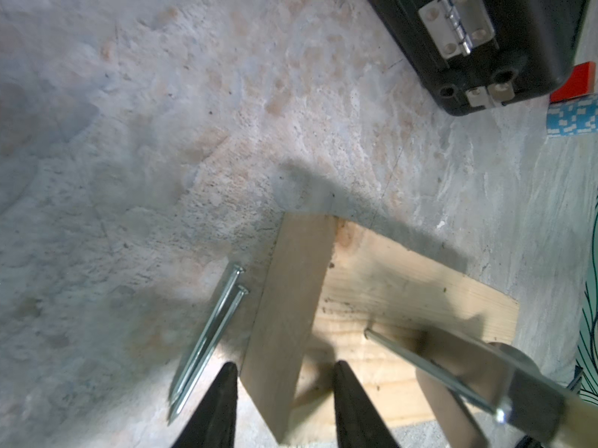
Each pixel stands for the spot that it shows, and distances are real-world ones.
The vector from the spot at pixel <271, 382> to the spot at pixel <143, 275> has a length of 6.2 centimetres.
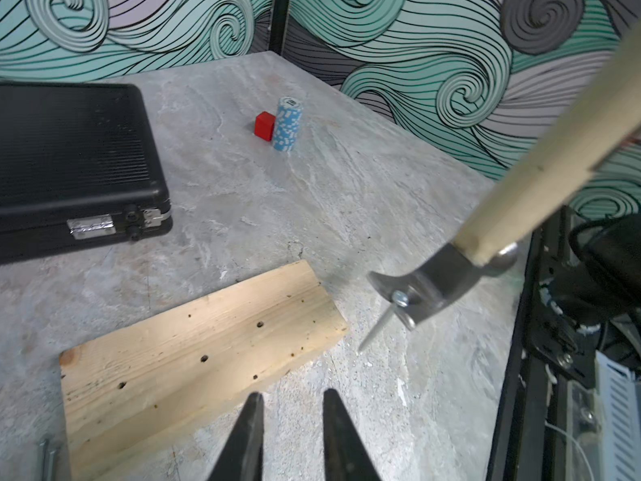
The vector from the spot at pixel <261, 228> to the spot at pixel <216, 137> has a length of 19.7 centimetres.
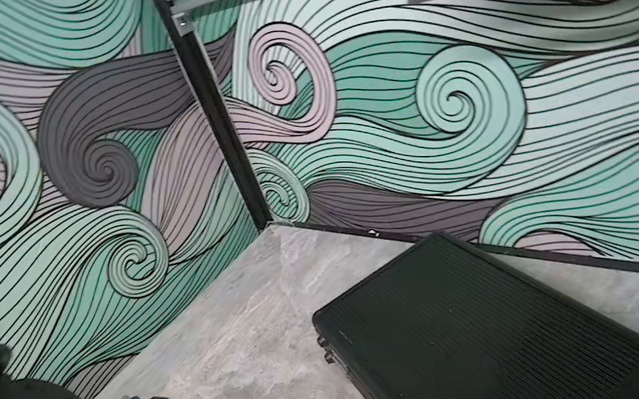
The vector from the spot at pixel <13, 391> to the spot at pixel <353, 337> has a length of 32.8 centimetres.
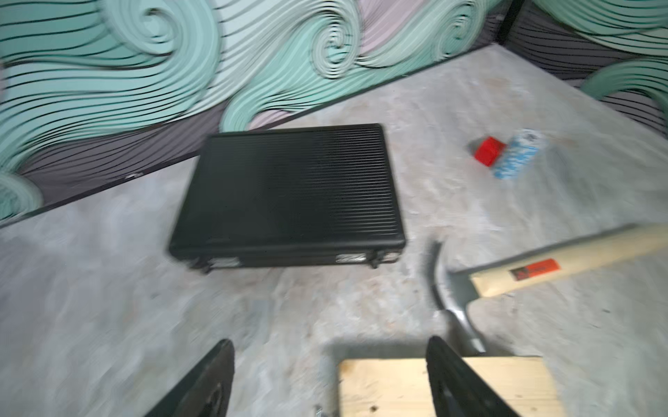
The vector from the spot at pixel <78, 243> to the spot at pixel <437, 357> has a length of 54.0 centimetres.
